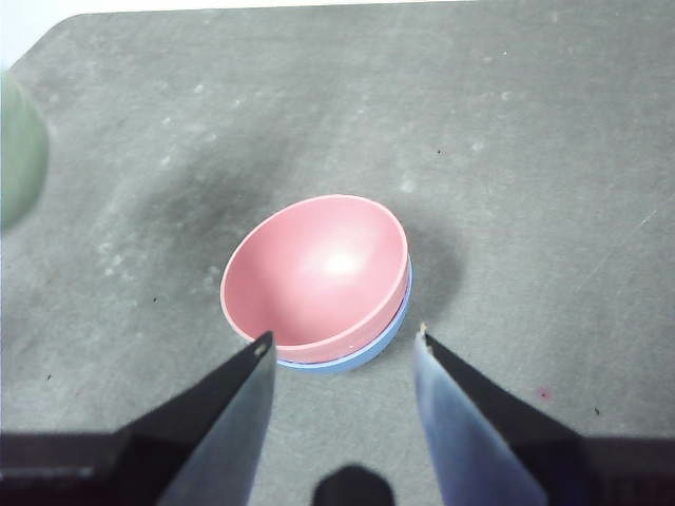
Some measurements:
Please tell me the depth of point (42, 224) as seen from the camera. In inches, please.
Looks like 23.0 in.
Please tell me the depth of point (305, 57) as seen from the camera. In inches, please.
Looks like 26.2 in.
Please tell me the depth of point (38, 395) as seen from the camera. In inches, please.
Looks like 17.8 in.
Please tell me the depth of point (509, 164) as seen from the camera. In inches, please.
Looks like 19.2 in.
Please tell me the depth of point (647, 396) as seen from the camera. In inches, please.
Looks like 13.5 in.
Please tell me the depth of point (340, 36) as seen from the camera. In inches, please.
Looks like 26.7 in.
